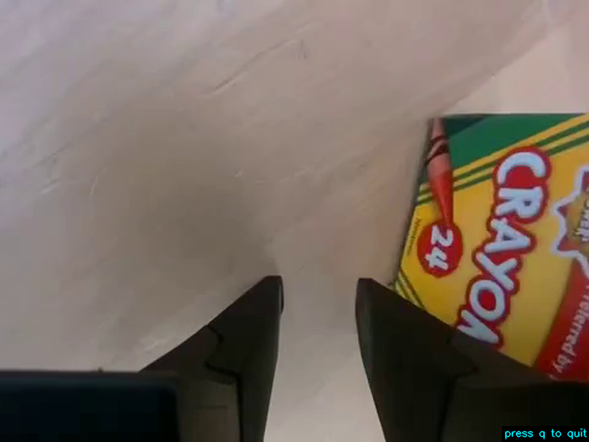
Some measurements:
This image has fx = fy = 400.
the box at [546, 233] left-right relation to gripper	Right
